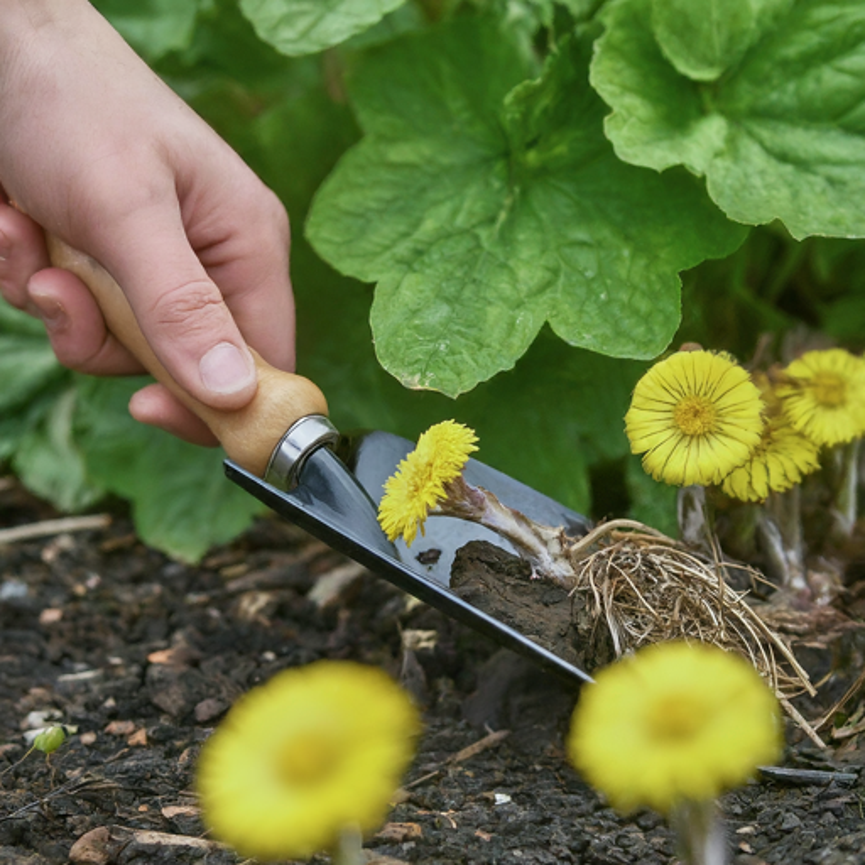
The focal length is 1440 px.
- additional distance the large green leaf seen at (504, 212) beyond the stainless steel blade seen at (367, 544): 7.4 centimeters
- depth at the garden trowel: 37.5 centimeters
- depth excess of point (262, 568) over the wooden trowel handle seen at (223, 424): 12.8 centimeters
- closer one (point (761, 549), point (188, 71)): point (761, 549)
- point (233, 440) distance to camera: 38.1 centimeters
